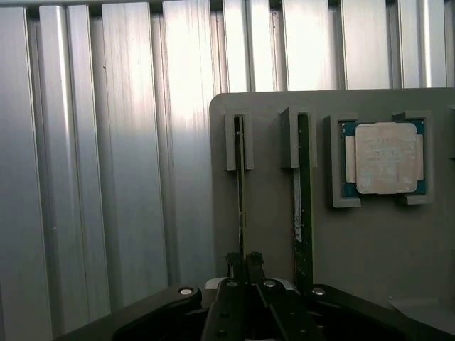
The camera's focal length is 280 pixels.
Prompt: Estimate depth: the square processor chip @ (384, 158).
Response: 168 millimetres

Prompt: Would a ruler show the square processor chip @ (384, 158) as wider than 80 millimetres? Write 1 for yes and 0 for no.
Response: 0

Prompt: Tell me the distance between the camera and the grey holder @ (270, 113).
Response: 180 millimetres

